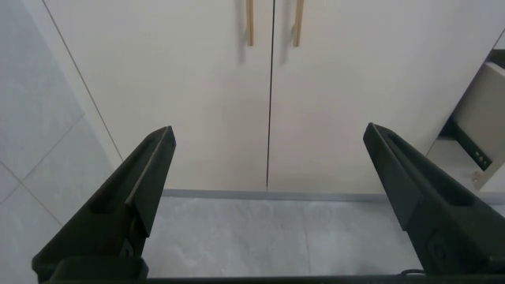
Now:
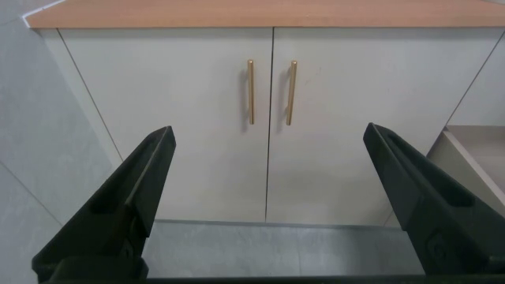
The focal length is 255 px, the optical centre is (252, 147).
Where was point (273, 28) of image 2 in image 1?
out of view
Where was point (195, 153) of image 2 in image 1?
[183, 94]
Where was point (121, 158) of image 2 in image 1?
[96, 102]
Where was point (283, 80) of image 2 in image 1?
out of view
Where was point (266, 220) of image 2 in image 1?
[268, 189]
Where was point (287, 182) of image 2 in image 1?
[293, 136]
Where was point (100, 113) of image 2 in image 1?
[66, 37]
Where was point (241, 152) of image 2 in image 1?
[238, 92]
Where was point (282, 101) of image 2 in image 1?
[289, 15]
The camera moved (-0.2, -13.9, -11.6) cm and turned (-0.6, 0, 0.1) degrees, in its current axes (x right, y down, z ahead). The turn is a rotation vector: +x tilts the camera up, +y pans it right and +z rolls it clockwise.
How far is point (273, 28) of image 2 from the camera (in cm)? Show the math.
In image 1: out of view, so can't triangulate
Depth by eye ≈ 45.5 cm
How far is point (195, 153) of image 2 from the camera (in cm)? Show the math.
In image 1: (183, 94)
Lens distortion: small
Without the rotation = (183, 94) rotated by (0.6, 0, -0.1) degrees = (183, 91)
Parallax in y = 91 - 153 = -62 px
Pixels from centre = 91 - 147 = -56 px
Depth = (focal length · move down - pixels from centre · move ahead) / parallax = (255 · (-13.9) - (-56) · (-11.6)) / (-62) = (-3544.5 - 649.6) / (-62) = -4194.1 / (-62) = 67.6 cm
